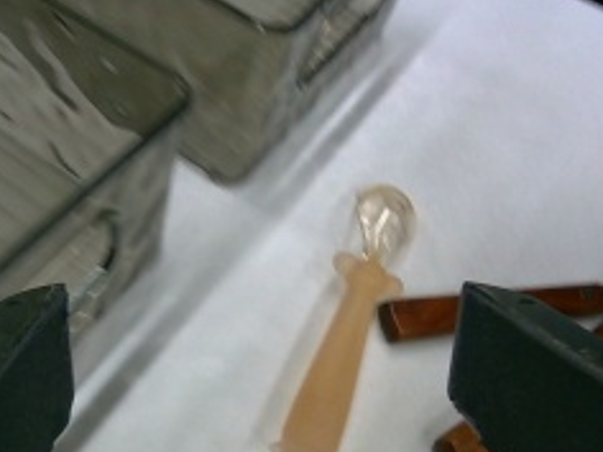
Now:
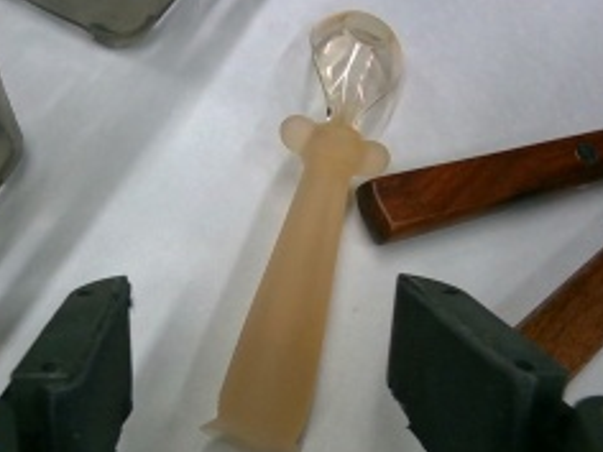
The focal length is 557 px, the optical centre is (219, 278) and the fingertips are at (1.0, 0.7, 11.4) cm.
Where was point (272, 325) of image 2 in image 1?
[320, 386]
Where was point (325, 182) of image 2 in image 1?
[360, 298]
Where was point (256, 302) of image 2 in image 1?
[311, 369]
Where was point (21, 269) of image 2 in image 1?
[154, 328]
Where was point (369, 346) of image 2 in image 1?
[377, 410]
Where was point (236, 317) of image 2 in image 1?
[295, 378]
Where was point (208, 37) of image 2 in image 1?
[285, 186]
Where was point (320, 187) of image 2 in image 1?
[357, 301]
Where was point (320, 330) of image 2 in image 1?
[350, 394]
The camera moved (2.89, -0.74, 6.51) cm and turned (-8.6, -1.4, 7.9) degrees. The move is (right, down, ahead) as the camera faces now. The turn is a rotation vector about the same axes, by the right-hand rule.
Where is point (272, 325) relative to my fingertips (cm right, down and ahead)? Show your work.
Match in image 1: (320, 386)
Lens distortion: small
With the camera's turn undone = (320, 386) rotated by (8.6, 1.4, -7.9) degrees = (340, 286)
Parallax in x = 340 − 272 = 68 px
Pixels from centre = 340 − 219 = 121 px
Depth = (focal length × move right − pixels from centre × move ahead) ÷ parallax = (557 × 2.89 − 121 × 6.51) ÷ 68 = (1609.73 − 787.71) ÷ 68 = 822.02 ÷ 68 = 12.1 cm
Right of the camera = (x − centre x) × depth ÷ focal length = (272 − 219) × 12.1 ÷ 557 = 1.2 cm
Down from the camera = (y − centre y) × depth ÷ focal length = (325 − 278) × 12.1 ÷ 557 = 1.0 cm
From the fingertips = (right, down, depth) − fingertips = (1.2, 1.0, 12.1) − (1.0, 0.7, 11.4) = (0.2, 0.3, 0.7) cm
If I closed now, would that point be between the fingertips? maybe
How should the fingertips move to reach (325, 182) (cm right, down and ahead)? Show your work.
Match in image 1: (360, 298)
Lens distortion: small
With the camera's turn undone = (360, 298) rotated by (8.6, 1.4, -7.9) degrees = (371, 193)
Parallax in x = 371 − 325 = 46 px
Pixels from centre = 371 − 219 = 152 px
Depth = (focal length × move right − pixels from centre × move ahead) ÷ parallax = (557 × 2.89 − 152 × 6.51) ÷ 46 = (1609.73 − 989.52) ÷ 46 = 620.21 ÷ 46 = 13.5 cm
Right of the camera = (x − centre x) × depth ÷ focal length = (325 − 219) × 13.5 ÷ 557 = 2.6 cm
Down from the camera = (y − centre y) × depth ÷ focal length = (182 − 278) × 13.5 ÷ 557 = -2.3 cm
From the fingertips = (right, down, depth) − fingertips = (2.6, -2.3, 13.5) − (1.0, 0.7, 11.4) = (1.6, -3.0, 2.1) cm
If I closed now, would that point be between the fingertips? no
